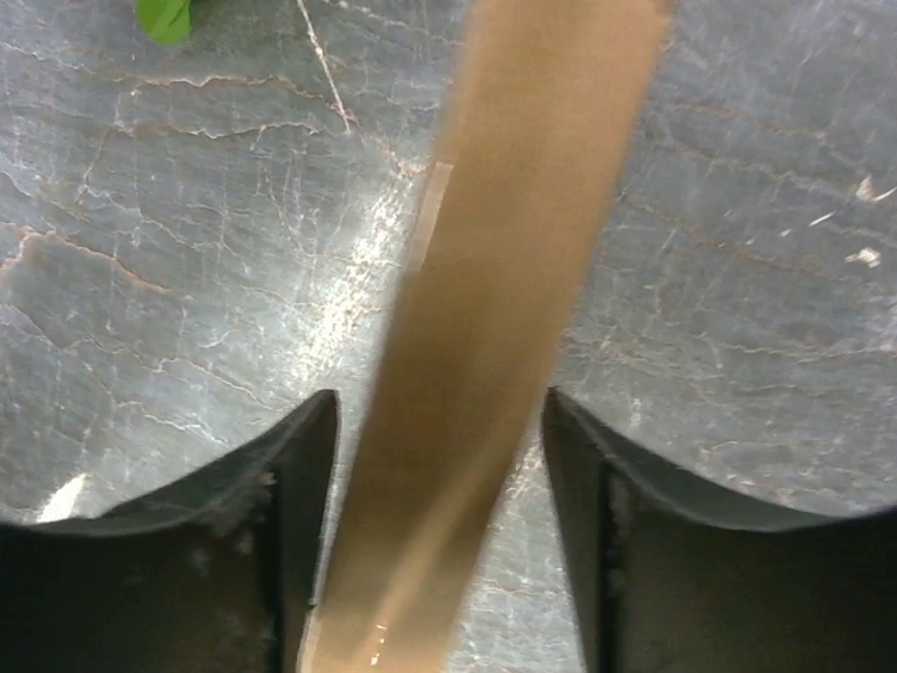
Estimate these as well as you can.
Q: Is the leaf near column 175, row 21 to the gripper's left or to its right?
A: left
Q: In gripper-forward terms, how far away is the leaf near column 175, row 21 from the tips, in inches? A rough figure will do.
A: approx. 6 in
